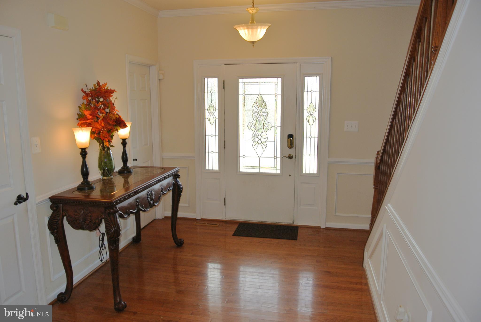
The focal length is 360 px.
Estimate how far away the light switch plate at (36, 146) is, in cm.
268.5
